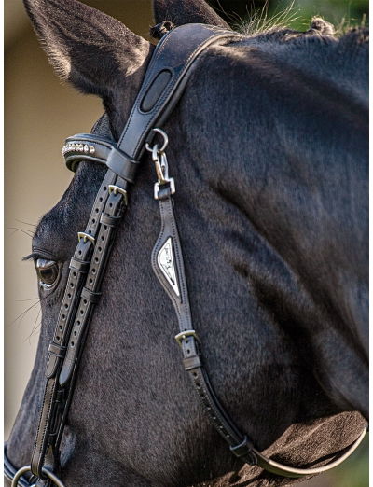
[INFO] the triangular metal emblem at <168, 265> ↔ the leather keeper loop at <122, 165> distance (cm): 10.8
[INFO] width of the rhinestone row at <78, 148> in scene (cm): 0.8
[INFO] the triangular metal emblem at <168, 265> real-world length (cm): 4.9
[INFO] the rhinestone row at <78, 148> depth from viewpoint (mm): 925
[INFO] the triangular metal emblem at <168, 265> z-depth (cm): 84.6
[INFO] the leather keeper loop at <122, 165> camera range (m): 0.872
